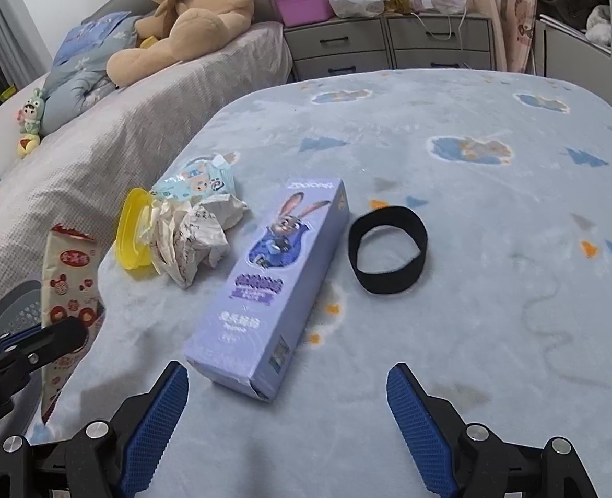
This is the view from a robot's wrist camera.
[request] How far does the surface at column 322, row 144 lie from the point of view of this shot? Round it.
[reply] ~33 centimetres
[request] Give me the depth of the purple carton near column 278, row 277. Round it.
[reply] ~17 centimetres
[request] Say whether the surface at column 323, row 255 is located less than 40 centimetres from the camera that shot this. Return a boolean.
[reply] True
